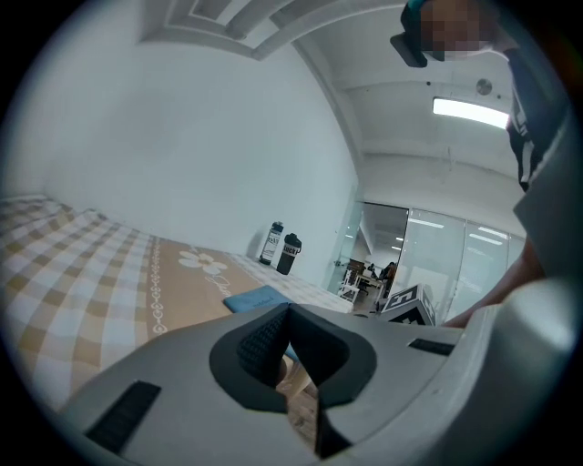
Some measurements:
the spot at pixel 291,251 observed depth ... 69.2 cm
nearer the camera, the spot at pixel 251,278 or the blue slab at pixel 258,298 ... The blue slab at pixel 258,298
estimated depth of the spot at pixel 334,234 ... 183.3 cm
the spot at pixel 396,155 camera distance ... 240.0 cm
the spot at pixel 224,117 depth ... 51.5 cm
